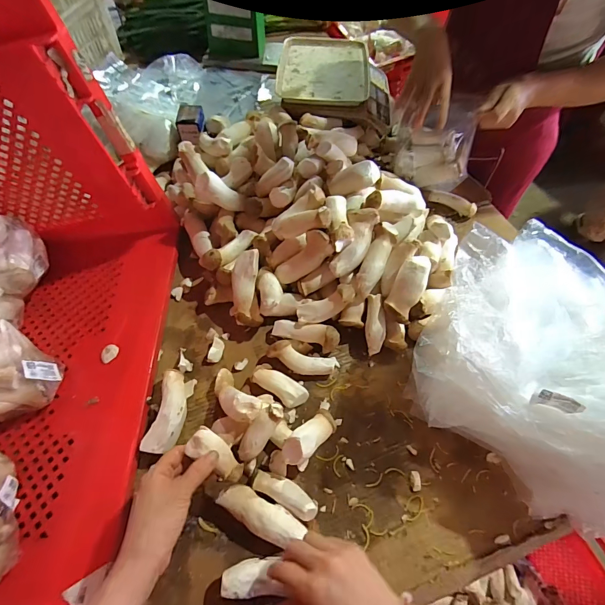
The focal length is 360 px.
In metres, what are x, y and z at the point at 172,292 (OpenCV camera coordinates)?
(-0.223, -0.017, 0.618)

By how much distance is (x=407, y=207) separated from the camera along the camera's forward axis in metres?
0.596

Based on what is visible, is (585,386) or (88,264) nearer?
(585,386)

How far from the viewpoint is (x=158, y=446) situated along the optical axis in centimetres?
46.4

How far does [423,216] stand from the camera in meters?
0.628

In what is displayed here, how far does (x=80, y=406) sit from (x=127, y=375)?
72 millimetres

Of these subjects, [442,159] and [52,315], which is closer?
[52,315]

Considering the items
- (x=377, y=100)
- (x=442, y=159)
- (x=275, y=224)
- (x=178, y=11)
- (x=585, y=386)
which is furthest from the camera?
(x=178, y=11)

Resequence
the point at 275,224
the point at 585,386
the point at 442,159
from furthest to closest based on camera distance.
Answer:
1. the point at 442,159
2. the point at 275,224
3. the point at 585,386

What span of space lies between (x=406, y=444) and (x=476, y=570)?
0.153 meters

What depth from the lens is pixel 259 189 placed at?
0.623 meters

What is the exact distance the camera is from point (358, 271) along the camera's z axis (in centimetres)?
57.0

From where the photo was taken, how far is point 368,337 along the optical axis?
55.3 centimetres

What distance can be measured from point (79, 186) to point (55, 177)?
31 millimetres

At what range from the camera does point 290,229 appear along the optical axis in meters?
0.558

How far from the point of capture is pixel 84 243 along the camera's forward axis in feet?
2.083

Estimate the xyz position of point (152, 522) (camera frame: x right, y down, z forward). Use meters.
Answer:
(-0.143, 0.210, 0.345)

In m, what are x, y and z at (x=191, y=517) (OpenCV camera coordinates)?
(-0.138, 0.269, 0.451)

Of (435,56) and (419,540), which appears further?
(435,56)

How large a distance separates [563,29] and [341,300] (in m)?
0.601

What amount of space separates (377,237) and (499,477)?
37.3cm

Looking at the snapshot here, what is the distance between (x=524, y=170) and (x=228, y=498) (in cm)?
90.0

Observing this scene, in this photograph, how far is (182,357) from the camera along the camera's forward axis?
0.555 metres
